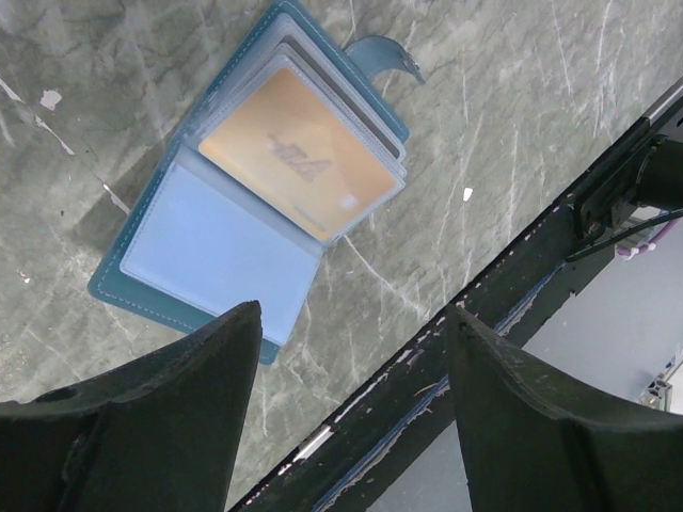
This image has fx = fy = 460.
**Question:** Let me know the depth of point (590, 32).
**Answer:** Around 12.8 in

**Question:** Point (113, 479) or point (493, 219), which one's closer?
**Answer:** Point (113, 479)

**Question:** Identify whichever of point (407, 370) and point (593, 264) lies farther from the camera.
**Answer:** Point (593, 264)

